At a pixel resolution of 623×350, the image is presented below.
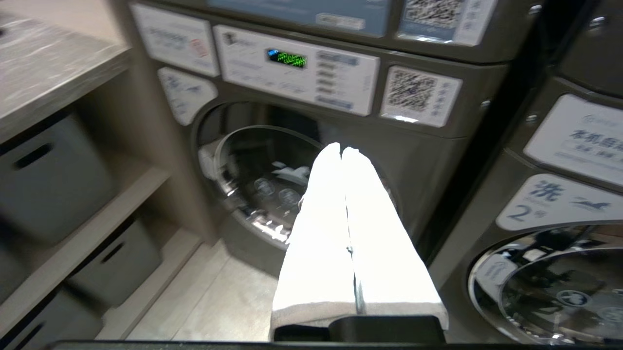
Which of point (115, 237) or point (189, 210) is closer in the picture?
point (115, 237)

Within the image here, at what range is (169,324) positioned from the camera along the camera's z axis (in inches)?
44.87

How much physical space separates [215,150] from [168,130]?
15.1 centimetres

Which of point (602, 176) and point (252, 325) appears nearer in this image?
point (602, 176)

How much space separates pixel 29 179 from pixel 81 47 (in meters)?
0.312

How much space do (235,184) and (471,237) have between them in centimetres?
60.6

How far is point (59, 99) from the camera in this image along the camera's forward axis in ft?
1.929

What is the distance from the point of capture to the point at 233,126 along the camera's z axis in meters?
0.708

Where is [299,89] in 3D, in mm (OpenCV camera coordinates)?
(-22, -152, 543)

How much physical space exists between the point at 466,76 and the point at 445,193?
27.4 cm

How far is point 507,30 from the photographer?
37.8 cm

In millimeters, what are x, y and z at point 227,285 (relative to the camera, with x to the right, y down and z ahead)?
(-335, 423, 1246)

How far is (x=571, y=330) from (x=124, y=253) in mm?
1269

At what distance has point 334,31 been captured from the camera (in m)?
0.445

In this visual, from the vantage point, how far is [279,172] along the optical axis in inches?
30.34

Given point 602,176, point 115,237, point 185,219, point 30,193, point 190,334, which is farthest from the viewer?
point 185,219

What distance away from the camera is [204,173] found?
0.907 m

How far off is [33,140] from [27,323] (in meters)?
0.500

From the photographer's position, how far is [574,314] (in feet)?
2.271

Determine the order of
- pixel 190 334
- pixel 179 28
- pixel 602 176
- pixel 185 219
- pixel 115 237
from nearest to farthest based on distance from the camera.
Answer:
pixel 602 176, pixel 179 28, pixel 115 237, pixel 190 334, pixel 185 219

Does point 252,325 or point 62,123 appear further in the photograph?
point 252,325

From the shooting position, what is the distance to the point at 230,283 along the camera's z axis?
1.252m

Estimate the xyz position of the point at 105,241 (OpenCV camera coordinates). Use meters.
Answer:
(-0.630, 0.194, 0.961)
